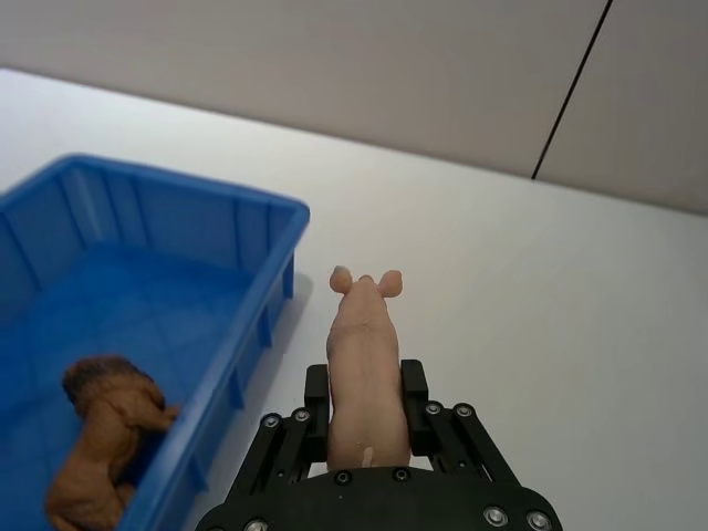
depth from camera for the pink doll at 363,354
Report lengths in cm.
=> About 16.1 centimetres
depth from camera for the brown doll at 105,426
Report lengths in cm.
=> About 20.0 centimetres
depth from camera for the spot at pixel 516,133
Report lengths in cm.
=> About 48.1 centimetres
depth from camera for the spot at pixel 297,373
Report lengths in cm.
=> About 27.8 centimetres
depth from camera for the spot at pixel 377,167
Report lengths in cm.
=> About 48.2 centimetres
